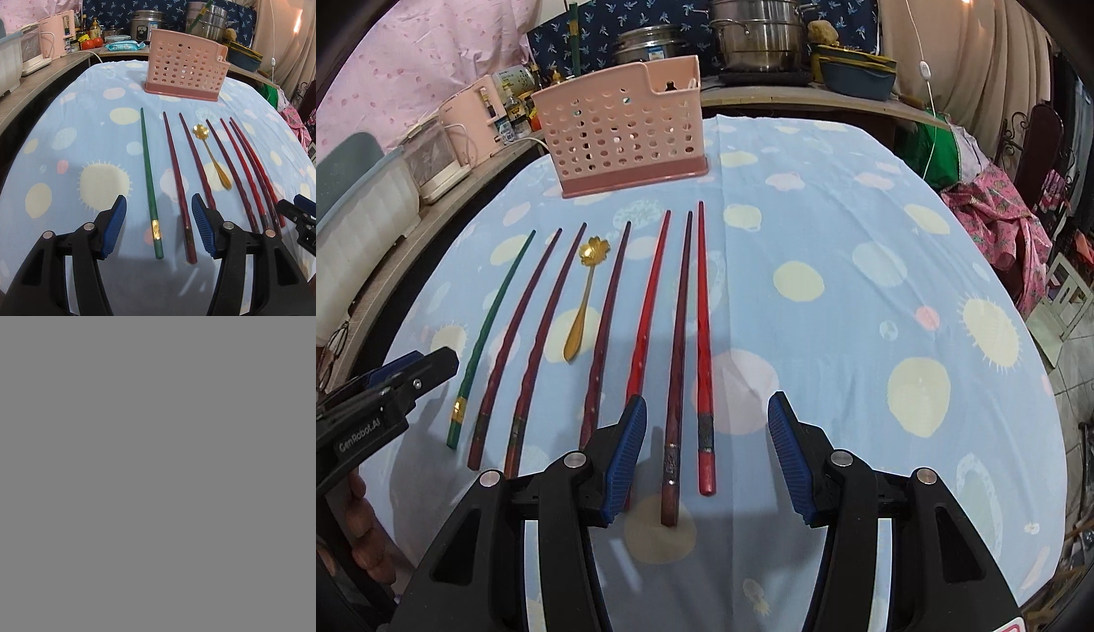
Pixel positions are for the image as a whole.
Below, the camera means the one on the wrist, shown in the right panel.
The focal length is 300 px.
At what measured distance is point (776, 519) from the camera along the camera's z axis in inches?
4.39

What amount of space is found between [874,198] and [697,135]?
201mm

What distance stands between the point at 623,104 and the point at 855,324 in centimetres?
29.8

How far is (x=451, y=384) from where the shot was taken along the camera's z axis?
6.90 inches

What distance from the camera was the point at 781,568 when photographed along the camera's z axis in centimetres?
9.6

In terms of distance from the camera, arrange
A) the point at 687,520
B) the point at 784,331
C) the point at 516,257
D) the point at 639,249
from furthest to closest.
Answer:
1. the point at 516,257
2. the point at 639,249
3. the point at 784,331
4. the point at 687,520

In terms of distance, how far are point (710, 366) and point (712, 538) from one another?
0.090 m

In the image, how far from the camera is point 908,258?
19.7cm

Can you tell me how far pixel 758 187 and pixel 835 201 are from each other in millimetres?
79

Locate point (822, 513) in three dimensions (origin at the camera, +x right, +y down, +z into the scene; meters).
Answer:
(0.029, 0.047, 0.061)

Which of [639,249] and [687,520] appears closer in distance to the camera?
[687,520]

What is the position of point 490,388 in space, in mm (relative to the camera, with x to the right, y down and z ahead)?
(-152, 44, 169)

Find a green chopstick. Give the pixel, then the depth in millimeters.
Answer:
(484, 330), 206 millimeters

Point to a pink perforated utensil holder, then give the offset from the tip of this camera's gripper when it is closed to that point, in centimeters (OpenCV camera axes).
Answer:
(622, 130), offset (-9.2, -24.7, 13.6)

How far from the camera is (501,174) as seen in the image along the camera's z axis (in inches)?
18.67

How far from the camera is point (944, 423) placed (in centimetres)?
12.2

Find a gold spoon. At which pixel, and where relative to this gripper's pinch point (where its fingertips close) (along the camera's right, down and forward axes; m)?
(586, 302), offset (-0.089, -0.054, 0.078)

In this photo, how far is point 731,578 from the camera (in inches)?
3.78

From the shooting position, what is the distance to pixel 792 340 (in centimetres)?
16.8

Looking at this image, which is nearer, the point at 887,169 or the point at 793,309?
the point at 793,309
